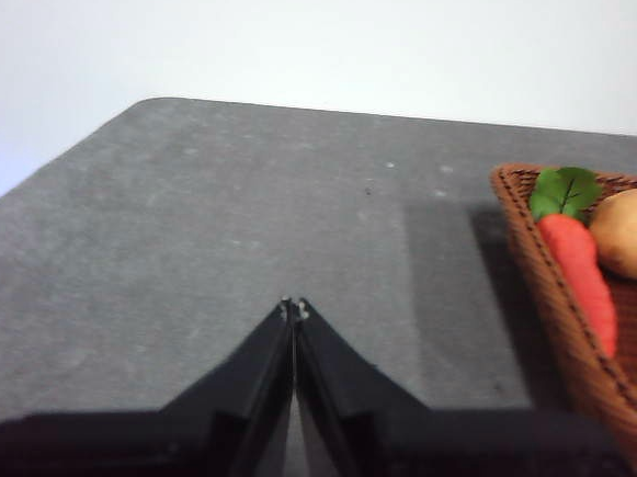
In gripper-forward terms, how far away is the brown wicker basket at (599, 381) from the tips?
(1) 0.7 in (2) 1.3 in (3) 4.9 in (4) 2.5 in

4

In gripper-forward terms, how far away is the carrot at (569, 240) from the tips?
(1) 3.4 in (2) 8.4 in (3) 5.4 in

2

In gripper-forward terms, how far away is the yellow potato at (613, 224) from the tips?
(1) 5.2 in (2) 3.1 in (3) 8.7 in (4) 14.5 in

3

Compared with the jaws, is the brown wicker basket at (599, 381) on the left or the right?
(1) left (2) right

2

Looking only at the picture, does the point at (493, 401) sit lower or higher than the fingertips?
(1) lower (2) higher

1

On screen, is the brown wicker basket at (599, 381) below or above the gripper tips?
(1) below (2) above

1

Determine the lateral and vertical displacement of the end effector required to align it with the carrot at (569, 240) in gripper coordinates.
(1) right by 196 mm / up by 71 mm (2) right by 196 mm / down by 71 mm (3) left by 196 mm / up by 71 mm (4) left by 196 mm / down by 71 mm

2

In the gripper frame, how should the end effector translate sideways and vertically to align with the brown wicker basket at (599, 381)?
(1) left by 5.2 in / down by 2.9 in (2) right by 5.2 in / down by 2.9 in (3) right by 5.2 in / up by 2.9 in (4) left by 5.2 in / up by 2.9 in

2

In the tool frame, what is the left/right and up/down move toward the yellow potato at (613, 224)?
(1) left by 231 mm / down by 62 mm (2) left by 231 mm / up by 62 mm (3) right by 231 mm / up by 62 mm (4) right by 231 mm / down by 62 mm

4

